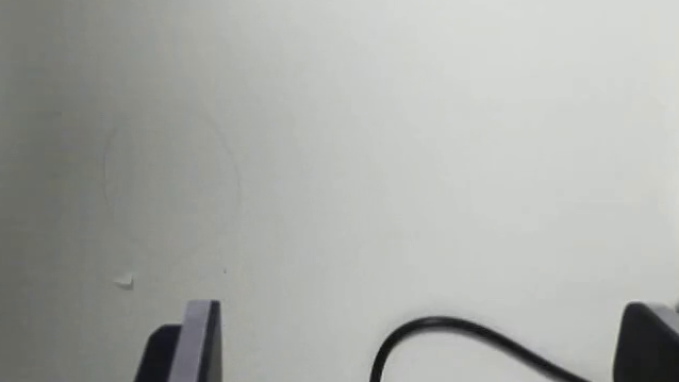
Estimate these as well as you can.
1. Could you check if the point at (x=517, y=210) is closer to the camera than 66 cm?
Yes
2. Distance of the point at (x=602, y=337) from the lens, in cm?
About 45 cm
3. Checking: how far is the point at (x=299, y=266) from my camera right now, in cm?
About 43 cm
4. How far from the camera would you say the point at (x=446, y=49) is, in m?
About 0.38 m
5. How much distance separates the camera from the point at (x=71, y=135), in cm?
About 40 cm
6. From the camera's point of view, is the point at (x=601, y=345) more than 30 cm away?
Yes
